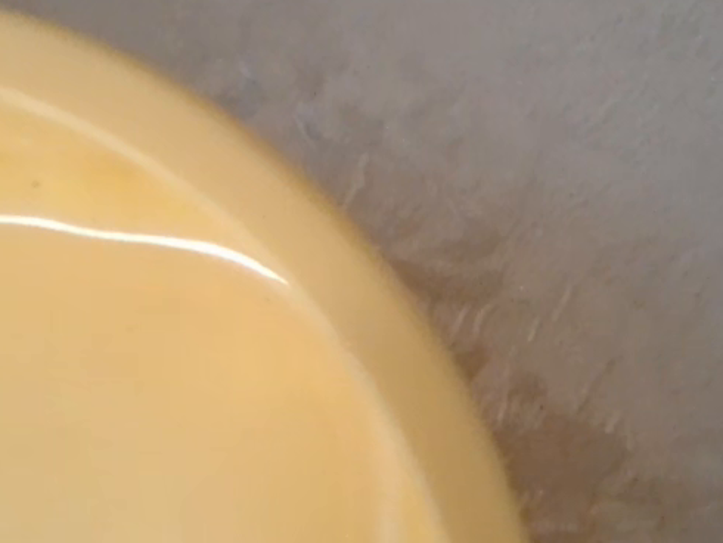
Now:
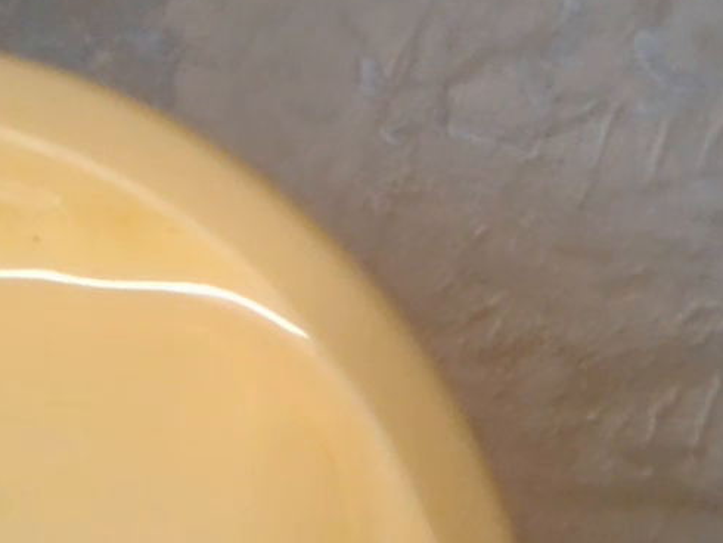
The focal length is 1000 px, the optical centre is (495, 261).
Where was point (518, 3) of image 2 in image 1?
[206, 72]
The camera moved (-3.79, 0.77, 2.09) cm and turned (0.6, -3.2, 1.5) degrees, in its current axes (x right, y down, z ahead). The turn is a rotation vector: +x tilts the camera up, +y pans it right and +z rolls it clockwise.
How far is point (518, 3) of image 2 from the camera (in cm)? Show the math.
Same point in image 1: (206, 72)
Lens distortion: small, but non-square pixels can throw off triangulation
Depth by eye ≈ 12.9 cm
